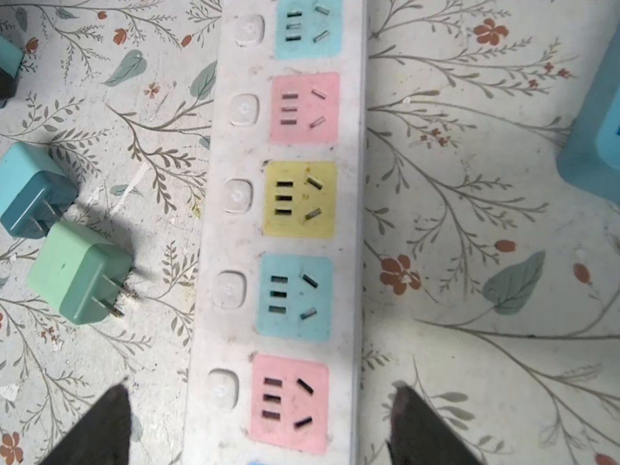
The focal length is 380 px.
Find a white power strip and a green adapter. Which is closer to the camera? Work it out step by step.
White power strip: at (271, 448), depth ≈ 16.2 cm
Green adapter: at (80, 268), depth ≈ 20.8 cm
Compare the depths: 16.2 < 20.8
Closer to the camera: white power strip
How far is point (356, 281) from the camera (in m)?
0.165
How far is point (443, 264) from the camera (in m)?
0.183
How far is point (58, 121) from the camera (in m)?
0.265
